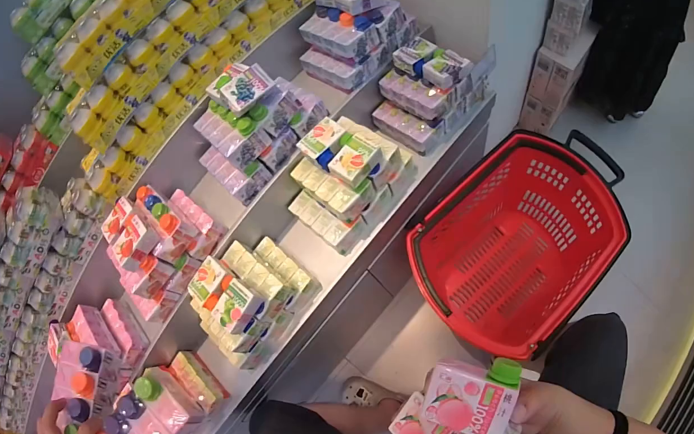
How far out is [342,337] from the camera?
0.982 metres

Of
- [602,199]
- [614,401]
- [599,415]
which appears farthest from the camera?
[602,199]

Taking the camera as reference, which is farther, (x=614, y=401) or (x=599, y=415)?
(x=614, y=401)

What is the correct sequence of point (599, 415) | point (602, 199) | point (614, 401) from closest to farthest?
1. point (599, 415)
2. point (614, 401)
3. point (602, 199)

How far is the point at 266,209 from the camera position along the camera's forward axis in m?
0.638

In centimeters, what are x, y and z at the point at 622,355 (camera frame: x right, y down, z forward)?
(49.1, 22.6, 43.7)

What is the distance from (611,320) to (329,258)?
0.550m

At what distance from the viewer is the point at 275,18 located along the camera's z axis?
0.575 meters

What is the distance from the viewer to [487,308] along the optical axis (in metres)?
0.959

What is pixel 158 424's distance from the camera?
0.273 meters

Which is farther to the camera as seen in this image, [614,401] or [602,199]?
[602,199]

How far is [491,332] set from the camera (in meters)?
0.905

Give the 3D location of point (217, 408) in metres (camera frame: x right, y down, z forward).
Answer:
(-0.271, 0.377, 0.592)

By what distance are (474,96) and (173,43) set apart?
0.591 metres

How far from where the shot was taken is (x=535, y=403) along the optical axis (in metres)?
0.218

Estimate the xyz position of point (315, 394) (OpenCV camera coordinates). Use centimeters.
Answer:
(-10.5, 54.0, 97.0)

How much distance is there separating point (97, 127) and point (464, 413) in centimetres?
61.8

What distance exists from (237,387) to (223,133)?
464 mm

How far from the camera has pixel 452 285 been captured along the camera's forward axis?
990 mm

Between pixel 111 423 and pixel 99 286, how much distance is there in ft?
1.363

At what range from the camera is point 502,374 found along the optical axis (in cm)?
22.4

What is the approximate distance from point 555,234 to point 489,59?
605 millimetres
